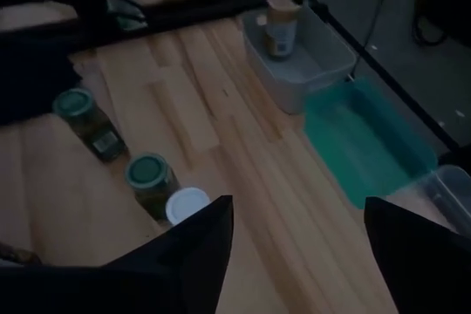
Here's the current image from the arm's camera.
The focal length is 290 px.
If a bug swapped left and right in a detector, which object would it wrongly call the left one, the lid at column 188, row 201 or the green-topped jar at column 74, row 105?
the lid

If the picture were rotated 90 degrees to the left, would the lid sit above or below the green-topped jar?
above

